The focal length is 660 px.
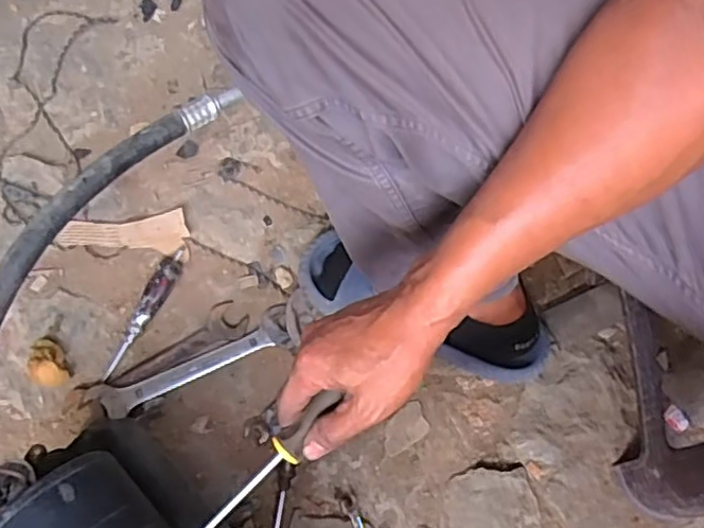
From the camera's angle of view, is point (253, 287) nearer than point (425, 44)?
No

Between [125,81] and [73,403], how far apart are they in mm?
422

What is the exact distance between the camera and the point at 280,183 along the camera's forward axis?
861 mm

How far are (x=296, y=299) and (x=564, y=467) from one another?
35.6 centimetres

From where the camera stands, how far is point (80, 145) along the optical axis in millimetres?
849

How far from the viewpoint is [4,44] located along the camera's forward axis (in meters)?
0.87

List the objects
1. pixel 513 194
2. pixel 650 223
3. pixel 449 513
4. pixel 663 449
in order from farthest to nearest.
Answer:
pixel 449 513 > pixel 663 449 > pixel 650 223 > pixel 513 194

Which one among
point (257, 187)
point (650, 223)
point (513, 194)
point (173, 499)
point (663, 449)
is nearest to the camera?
point (513, 194)

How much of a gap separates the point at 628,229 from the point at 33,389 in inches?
25.71

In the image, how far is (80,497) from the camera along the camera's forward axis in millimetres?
476

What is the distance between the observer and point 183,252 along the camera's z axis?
0.82m

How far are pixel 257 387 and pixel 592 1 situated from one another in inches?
21.33

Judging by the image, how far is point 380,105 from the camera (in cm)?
42.5

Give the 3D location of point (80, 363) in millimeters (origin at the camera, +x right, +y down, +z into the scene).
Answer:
(-318, 116, 769)

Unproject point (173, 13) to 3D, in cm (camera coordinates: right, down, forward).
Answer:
(-24.8, -34.8, 91.6)

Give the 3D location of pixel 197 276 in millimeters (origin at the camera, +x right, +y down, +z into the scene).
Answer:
(-190, 15, 814)

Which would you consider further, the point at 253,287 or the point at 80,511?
the point at 253,287

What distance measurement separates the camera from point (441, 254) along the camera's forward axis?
42.0 centimetres

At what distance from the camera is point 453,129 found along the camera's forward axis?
436mm

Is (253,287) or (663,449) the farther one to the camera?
(253,287)

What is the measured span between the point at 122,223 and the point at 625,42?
0.63 m

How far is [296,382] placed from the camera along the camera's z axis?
437mm

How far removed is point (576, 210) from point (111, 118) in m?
0.67
